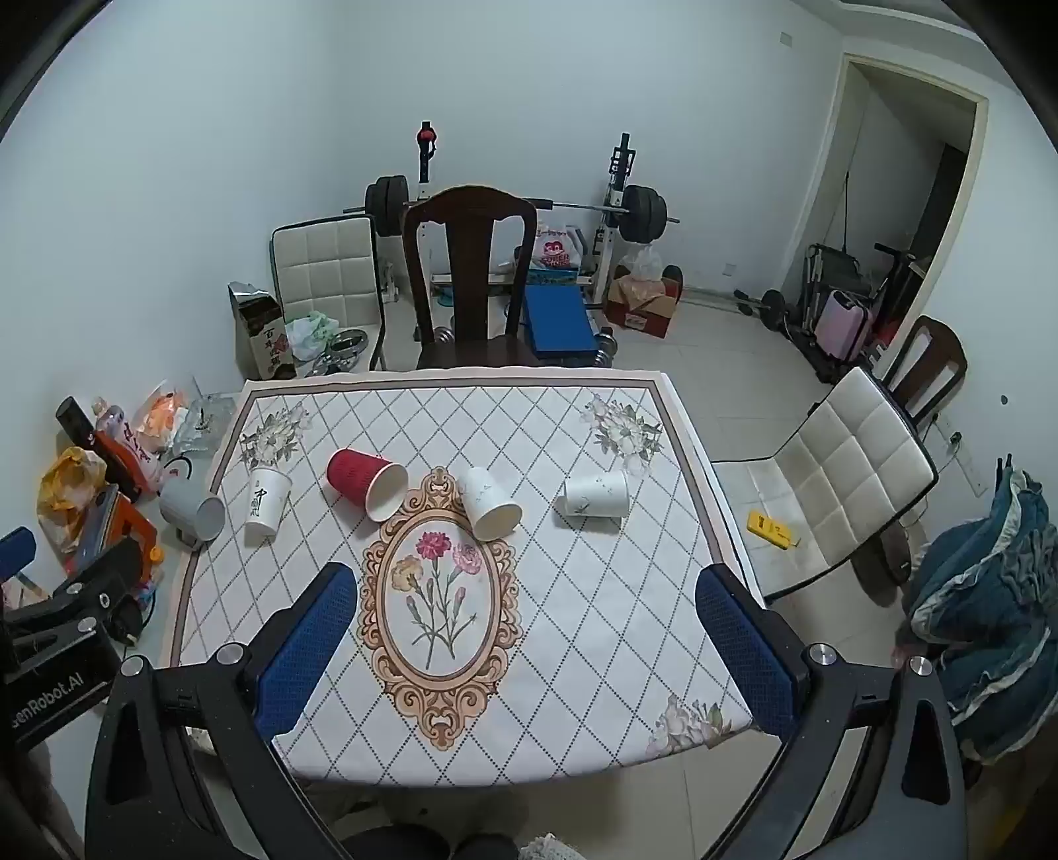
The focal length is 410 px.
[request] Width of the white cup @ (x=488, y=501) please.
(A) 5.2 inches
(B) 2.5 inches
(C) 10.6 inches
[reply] B
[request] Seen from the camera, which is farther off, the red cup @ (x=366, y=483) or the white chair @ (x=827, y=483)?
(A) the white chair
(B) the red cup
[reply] A
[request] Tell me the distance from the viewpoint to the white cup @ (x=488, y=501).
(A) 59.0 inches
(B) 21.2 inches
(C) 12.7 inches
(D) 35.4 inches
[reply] B
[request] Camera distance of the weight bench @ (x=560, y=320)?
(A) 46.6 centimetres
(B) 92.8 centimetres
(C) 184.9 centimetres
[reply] C
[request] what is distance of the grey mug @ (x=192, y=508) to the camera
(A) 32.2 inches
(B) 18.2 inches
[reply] B
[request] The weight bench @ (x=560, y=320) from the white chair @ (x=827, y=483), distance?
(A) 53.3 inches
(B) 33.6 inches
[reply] A
